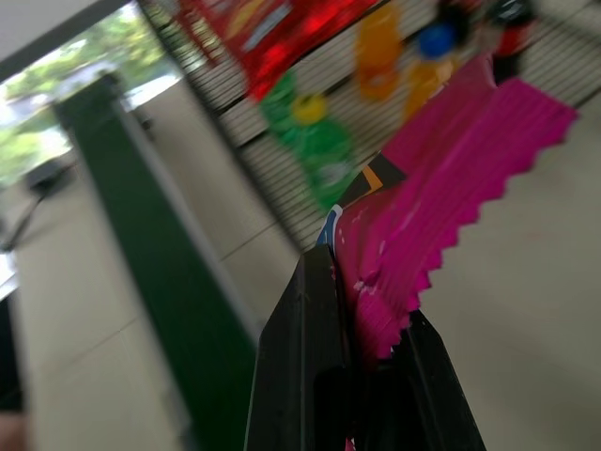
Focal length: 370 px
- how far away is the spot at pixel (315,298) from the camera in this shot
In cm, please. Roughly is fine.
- 7 cm
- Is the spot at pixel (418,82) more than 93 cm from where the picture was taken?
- No
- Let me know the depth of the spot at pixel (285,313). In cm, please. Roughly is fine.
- 7 cm
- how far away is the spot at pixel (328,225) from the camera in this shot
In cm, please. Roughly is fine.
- 9 cm
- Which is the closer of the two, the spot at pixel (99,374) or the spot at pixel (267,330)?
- The spot at pixel (267,330)
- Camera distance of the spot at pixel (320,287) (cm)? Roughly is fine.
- 7 cm
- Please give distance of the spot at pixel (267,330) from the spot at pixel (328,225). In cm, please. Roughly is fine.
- 3 cm
